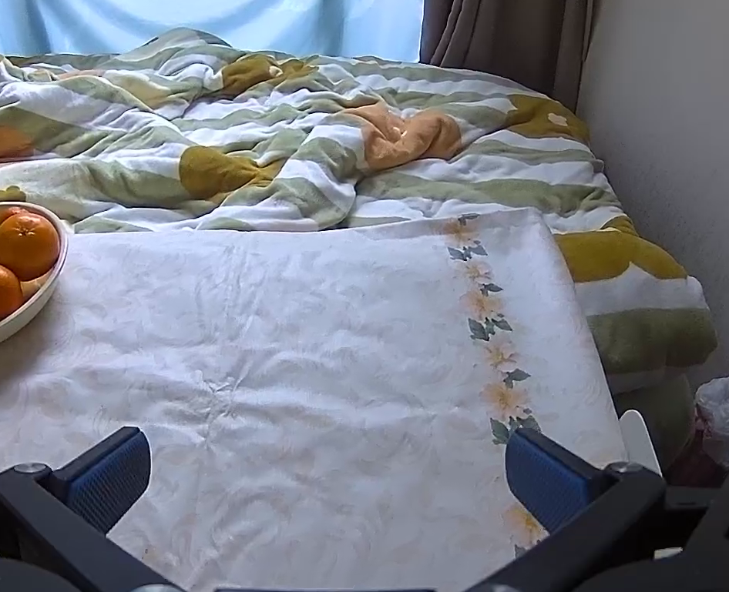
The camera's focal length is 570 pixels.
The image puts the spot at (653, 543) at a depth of 8.0 centimetres.
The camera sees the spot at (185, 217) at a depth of 83.1 centimetres.
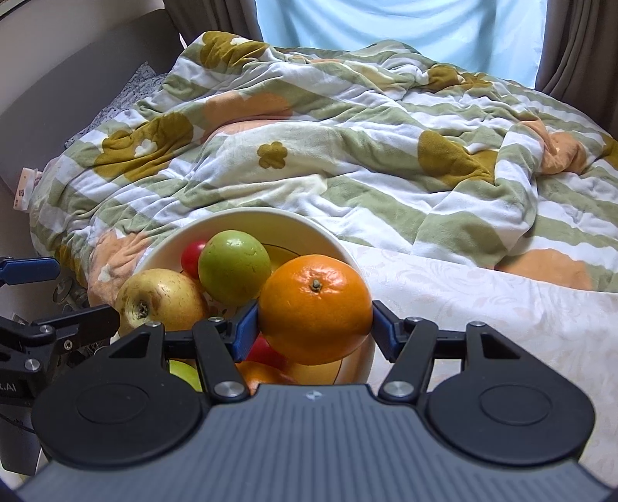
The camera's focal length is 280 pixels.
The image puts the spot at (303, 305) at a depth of 11.7 centimetres.
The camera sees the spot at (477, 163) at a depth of 47.0 centimetres.
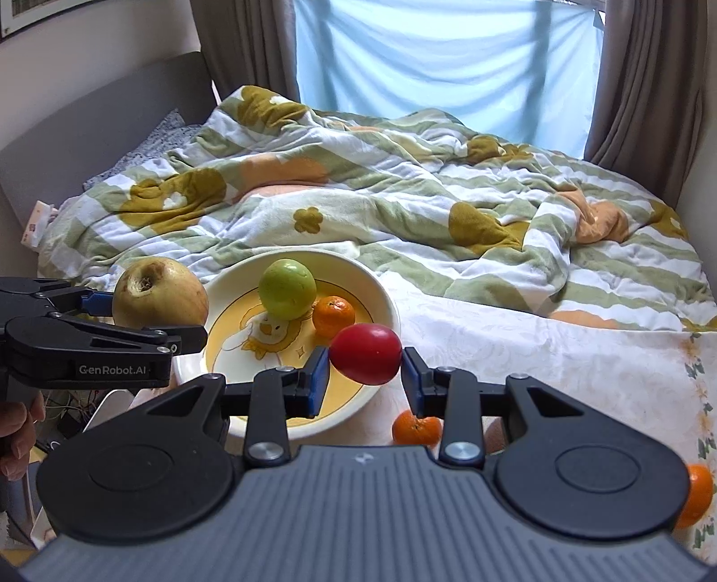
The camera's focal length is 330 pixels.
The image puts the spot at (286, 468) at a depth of 5.0 centimetres.
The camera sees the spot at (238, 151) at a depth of 91.3 centimetres.
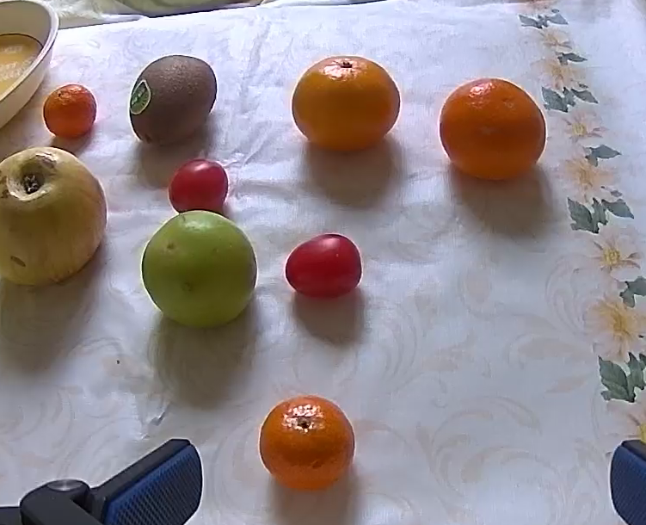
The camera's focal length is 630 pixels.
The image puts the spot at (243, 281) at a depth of 27.7 centimetres.
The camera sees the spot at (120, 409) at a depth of 27.0 centimetres.
